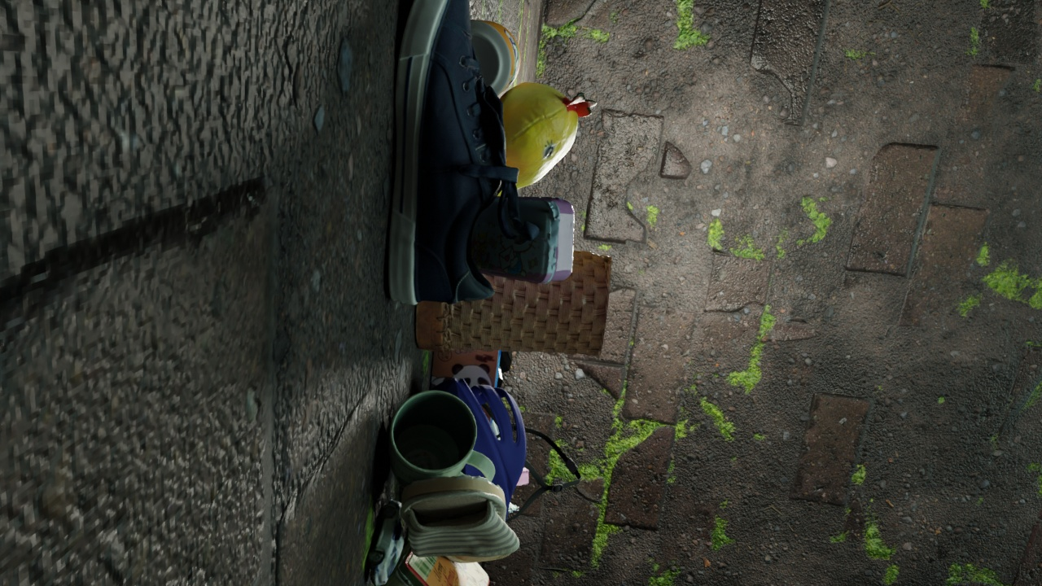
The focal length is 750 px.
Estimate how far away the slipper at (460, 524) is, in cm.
78.7
